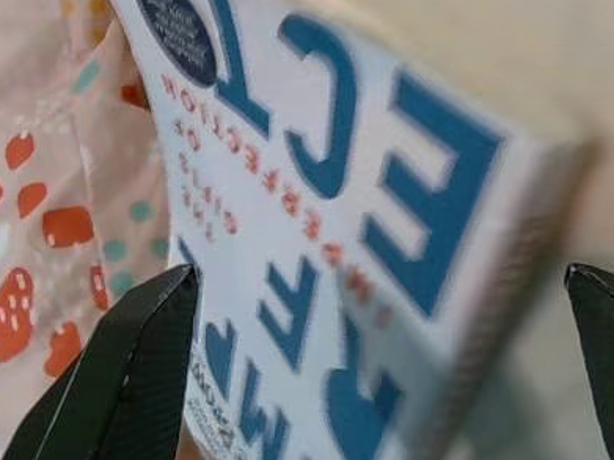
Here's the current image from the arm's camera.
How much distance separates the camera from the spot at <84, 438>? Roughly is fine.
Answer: 7 centimetres.
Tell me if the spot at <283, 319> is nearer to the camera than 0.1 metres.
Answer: No.
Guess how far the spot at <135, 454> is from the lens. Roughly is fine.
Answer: 8 centimetres.
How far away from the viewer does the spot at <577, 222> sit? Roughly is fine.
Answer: 10 centimetres.
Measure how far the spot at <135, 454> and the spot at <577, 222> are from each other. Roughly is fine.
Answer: 7 centimetres.
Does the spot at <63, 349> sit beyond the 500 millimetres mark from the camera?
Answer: No.
